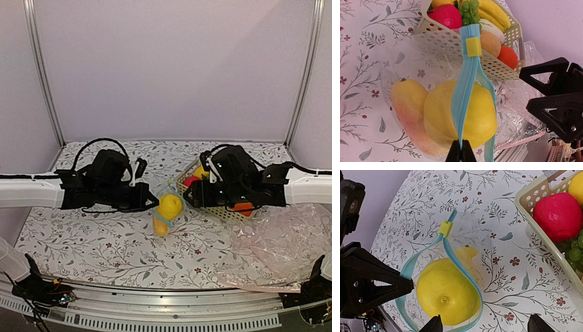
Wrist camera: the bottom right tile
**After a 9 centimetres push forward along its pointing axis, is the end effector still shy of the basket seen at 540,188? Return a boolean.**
True

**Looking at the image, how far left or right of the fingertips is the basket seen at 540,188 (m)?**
0.084 metres to the right

